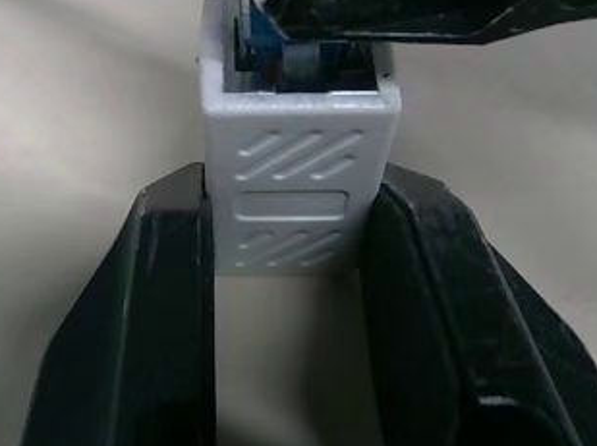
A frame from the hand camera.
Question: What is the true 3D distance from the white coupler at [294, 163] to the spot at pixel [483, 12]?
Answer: approx. 2.4 centimetres

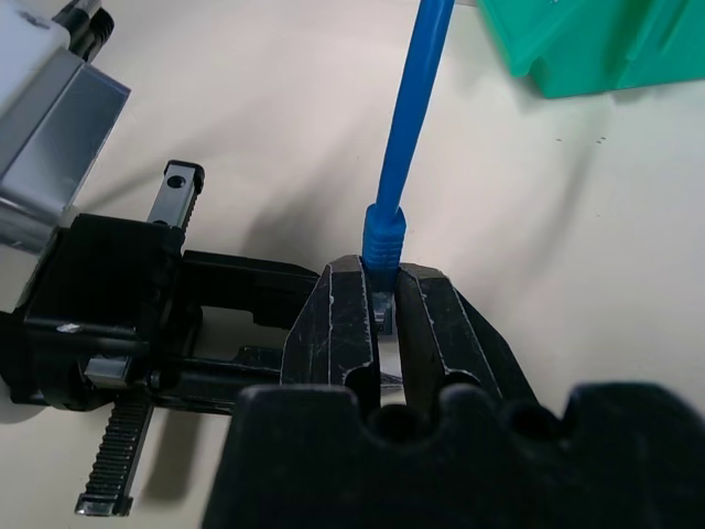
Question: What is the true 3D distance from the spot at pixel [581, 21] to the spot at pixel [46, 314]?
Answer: approx. 20.0 centimetres

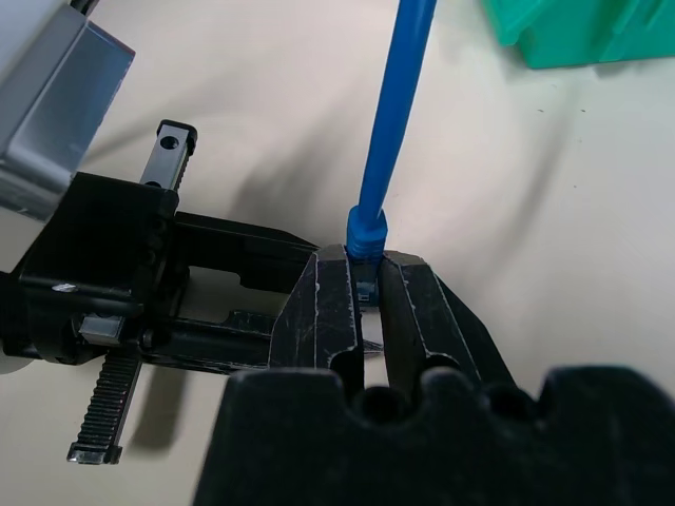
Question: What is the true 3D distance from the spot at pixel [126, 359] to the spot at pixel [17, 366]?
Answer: approx. 3.9 centimetres

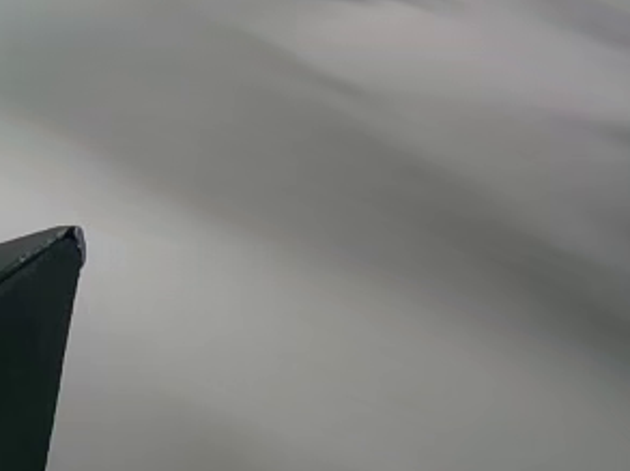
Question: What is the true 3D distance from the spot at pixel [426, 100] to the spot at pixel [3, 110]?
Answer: approx. 15.5 centimetres

